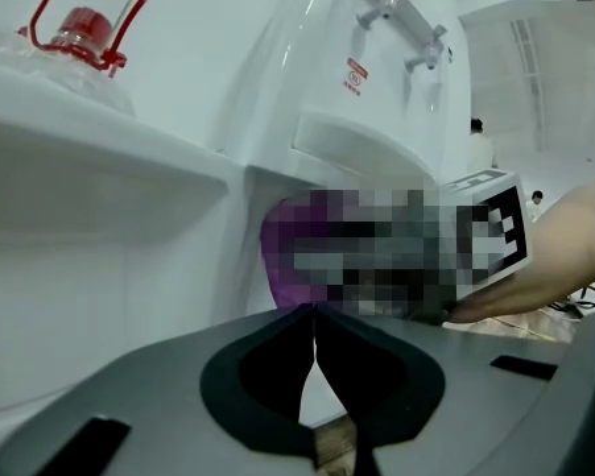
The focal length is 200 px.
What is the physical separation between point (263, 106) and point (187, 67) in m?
0.08

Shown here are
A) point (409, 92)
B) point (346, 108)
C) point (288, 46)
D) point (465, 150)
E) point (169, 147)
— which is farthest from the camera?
point (465, 150)

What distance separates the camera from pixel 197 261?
5.57 inches

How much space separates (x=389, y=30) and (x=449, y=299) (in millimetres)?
356

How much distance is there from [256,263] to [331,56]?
23.8 cm

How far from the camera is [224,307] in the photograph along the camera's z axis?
168 mm

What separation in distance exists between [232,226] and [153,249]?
59mm

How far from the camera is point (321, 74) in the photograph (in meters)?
0.16

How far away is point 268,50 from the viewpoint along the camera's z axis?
134 mm

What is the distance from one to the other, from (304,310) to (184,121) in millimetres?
170

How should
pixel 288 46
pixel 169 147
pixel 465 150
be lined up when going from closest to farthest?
pixel 169 147 → pixel 288 46 → pixel 465 150

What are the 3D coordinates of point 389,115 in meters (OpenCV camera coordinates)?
(0.123, -0.161, 0.217)

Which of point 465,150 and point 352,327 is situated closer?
point 352,327

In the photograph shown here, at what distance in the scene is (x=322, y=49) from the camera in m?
0.15

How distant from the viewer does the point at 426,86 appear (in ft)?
0.78

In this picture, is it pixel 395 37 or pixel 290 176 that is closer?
pixel 290 176

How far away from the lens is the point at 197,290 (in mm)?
147

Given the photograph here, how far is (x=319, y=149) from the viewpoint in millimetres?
147

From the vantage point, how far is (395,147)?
149 mm

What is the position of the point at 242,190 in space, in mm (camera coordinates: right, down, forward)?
(-42, -35, 144)

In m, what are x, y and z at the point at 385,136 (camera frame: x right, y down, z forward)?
(0.075, -0.085, 0.144)

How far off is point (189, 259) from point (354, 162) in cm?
15.3
